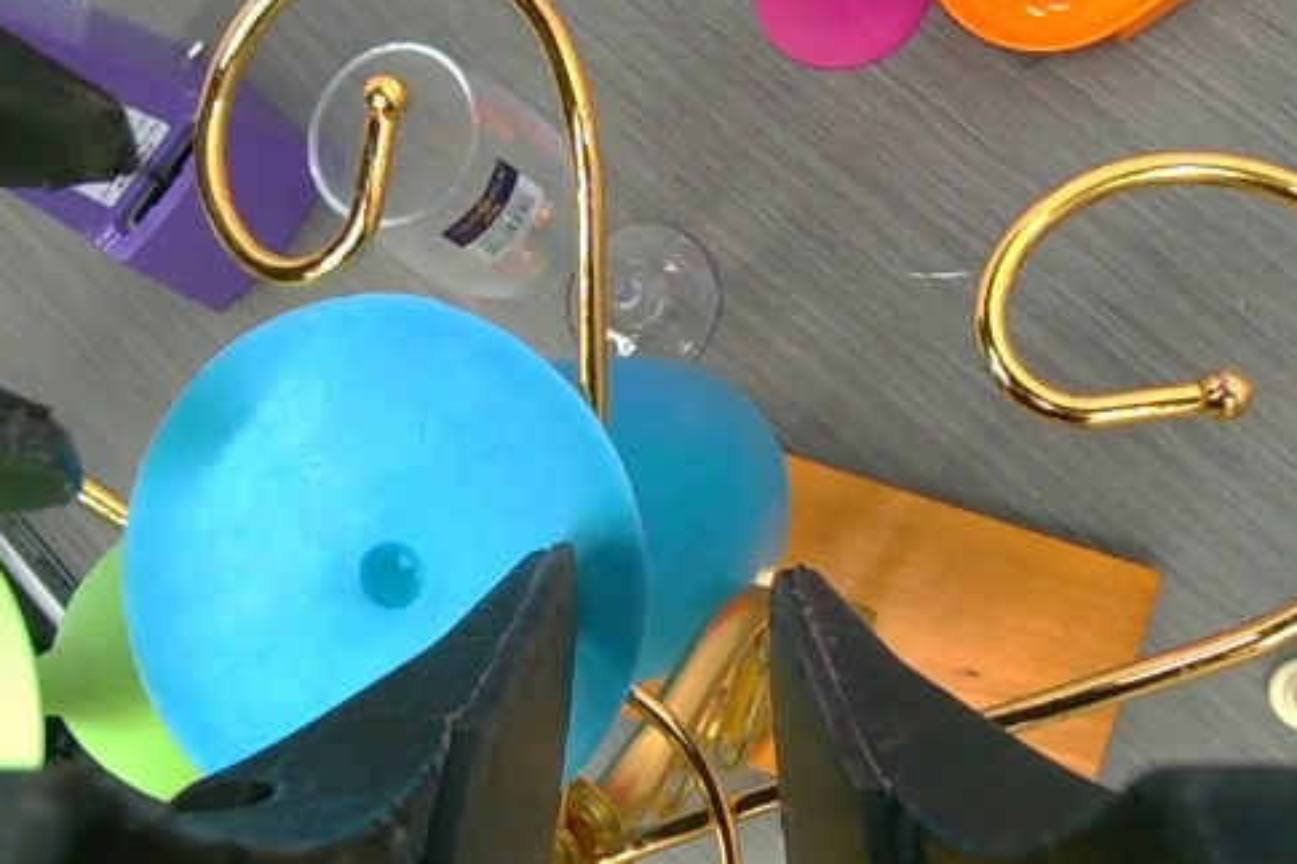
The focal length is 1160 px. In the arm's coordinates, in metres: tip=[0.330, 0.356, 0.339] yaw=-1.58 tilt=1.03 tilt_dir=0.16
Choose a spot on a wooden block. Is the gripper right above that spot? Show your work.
Wooden block: at (1012, 611)
Going straight down, the gripper lands at: (667, 578)
Gap right in the picture ≈ 0.045 m
Gap up in the picture ≈ -0.009 m
Picture right, in the arm's axes = (cos(yaw), sin(yaw)) = (cos(-1.58), sin(-1.58)) = (-0.009, -1.000)
Picture up, in the arm's axes = (-sin(yaw), cos(yaw)) = (1.000, -0.009)
Move = gap right × picture right + gap up × picture up = 0.045 × (-0.009, -1.000) + (-0.009) × (1.000, -0.009) = (-0.009, -0.045) m
Target = tip + move = (0.330, 0.356) + (-0.009, -0.045) = (0.321, 0.311) m
Length of the move = √((-0.009)² + (-0.045)²) = 0.046 m
Lined up (within 0.02 m)? 0.046 ≥ 0.02, so no
